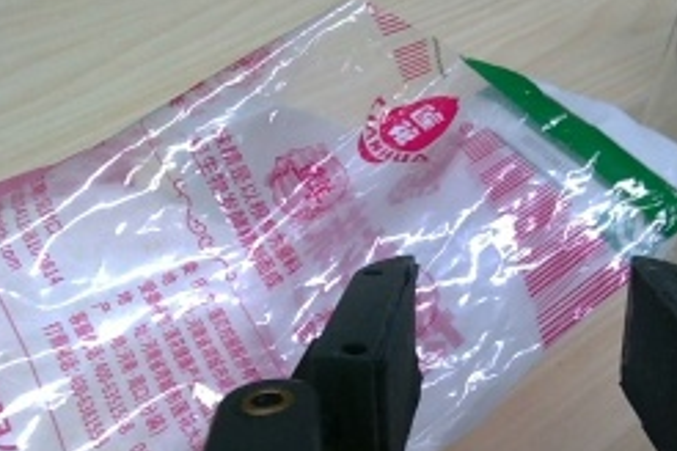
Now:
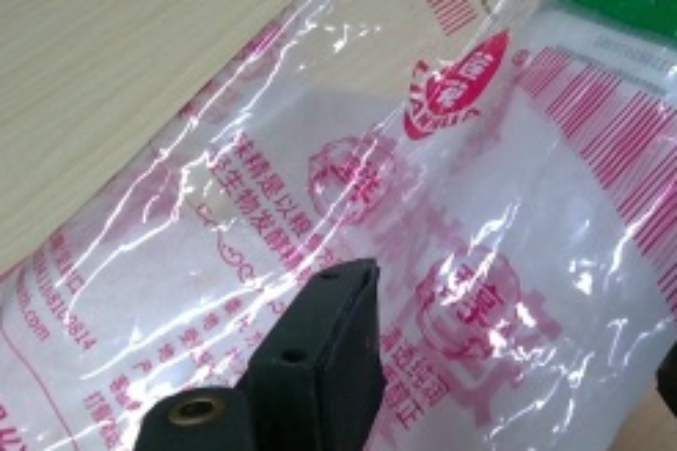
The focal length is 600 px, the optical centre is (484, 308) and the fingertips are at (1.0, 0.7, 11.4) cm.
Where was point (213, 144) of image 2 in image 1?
[197, 133]
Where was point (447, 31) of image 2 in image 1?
[404, 78]
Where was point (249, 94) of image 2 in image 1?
[233, 99]
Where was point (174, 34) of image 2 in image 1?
[126, 10]
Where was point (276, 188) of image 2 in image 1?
[244, 177]
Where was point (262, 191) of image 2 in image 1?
[232, 177]
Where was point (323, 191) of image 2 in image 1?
[282, 186]
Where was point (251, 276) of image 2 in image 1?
[210, 245]
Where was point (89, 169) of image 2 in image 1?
[23, 118]
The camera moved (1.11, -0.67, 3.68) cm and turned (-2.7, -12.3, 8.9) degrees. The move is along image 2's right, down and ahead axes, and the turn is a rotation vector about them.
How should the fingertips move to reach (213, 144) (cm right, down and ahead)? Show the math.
In image 1: (197, 133)
Lens distortion: small
Without the rotation = (197, 133) rotated by (2.7, 12.3, -8.9) degrees = (316, 151)
Parallax in x = 316 - 213 = 103 px
Pixels from centre = 316 - 484 = -168 px
Depth = (focal length × move right - pixels from centre × move ahead) / parallax = (600 × 1.11 - (-168) × 3.68) / 103 = (666 - (-618.24)) / 103 = 1284.24 / 103 = 12.5 cm
Right of the camera = (x - centre x) × depth / focal length = (213 - 484) × 12.5 / 600 = -5.6 cm
Down from the camera = (y - centre y) × depth / focal length = (144 - 308) × 12.5 / 600 = -3.4 cm
Offset = (right, down, depth) - fingertips = (-5.6, -3.4, 12.5) - (1.0, 0.7, 11.4) = (-6.6, -4.1, 1.1) cm
If I closed now, would that point be between the fingertips? no
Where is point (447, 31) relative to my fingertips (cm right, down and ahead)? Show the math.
In image 1: (404, 78)
Lens distortion: small
Without the rotation = (404, 78) rotated by (2.7, 12.3, -8.9) degrees = (495, 53)
Parallax in x = 495 - 447 = 48 px
Pixels from centre = 495 - 484 = 11 px
Depth = (focal length × move right - pixels from centre × move ahead) / parallax = (600 × 1.11 - 11 × 3.68) / 48 = (666 - 40.48) / 48 = 625.52 / 48 = 13.0 cm
Right of the camera = (x - centre x) × depth / focal length = (447 - 484) × 13.0 / 600 = -0.8 cm
Down from the camera = (y - centre y) × depth / focal length = (31 - 308) × 13.0 / 600 = -6.0 cm
Offset = (right, down, depth) - fingertips = (-0.8, -6.0, 13.0) - (1.0, 0.7, 11.4) = (-1.8, -6.7, 1.6) cm
If I closed now, would that point be between the fingertips? no
